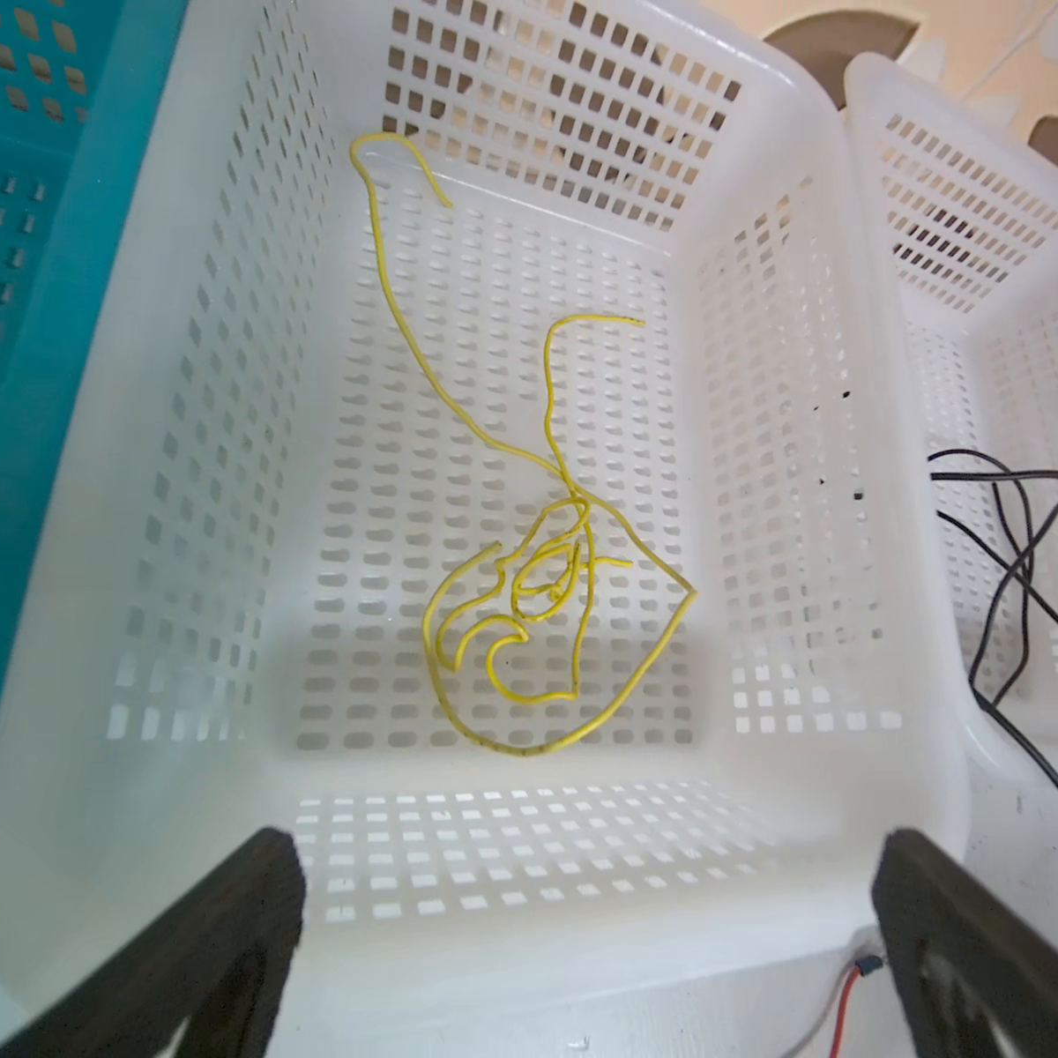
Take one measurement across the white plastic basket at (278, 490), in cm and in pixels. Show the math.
Real span ≈ 25.9 cm
Edge pixels: (48, 519), (925, 519)
Span in pixels = 925 − 48 = 877 px
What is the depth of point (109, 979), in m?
0.064
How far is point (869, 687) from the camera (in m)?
0.224
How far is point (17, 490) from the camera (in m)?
0.121
